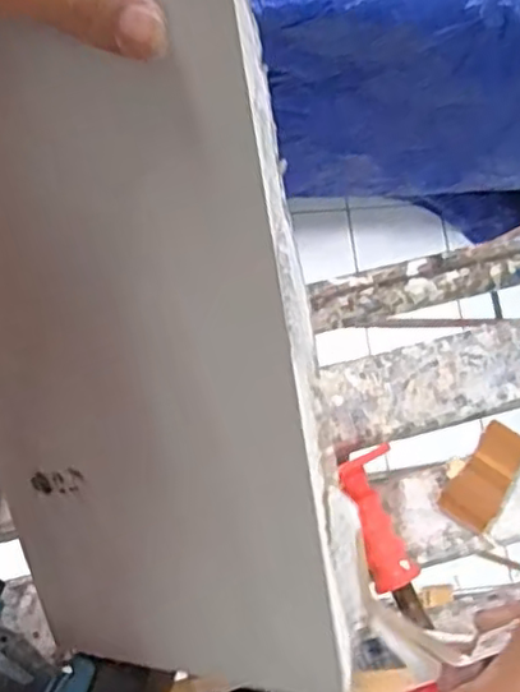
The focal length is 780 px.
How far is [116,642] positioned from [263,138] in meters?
0.28

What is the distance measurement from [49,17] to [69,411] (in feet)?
0.58

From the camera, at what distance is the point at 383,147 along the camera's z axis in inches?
88.12

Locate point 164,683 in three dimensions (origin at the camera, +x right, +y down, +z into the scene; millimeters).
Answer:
(-61, 216, 486)

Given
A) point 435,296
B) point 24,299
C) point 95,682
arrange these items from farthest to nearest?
point 435,296, point 95,682, point 24,299

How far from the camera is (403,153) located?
225.8 cm

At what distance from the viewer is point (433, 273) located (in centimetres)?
62.3

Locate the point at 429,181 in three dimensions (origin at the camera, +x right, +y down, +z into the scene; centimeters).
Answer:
(49.8, -47.8, 233.4)

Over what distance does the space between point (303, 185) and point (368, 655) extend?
200.0 centimetres

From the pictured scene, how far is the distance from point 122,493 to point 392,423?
27.3 cm

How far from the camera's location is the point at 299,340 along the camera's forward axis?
0.936 feet

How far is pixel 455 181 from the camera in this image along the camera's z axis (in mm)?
2311

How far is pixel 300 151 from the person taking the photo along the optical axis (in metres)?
2.26

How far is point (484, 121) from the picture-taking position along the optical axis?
2.15m

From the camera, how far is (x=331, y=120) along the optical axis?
216.4cm

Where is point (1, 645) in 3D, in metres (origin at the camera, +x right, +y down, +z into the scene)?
(-0.155, 0.181, 0.460)

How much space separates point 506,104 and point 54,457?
1.99 metres

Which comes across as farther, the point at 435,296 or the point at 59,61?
the point at 435,296

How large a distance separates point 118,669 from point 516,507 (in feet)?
1.03

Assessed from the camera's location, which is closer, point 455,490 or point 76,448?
point 76,448

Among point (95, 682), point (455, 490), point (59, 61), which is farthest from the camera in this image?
point (455, 490)

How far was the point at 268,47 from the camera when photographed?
1.90 meters

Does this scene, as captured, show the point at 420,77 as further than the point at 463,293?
Yes
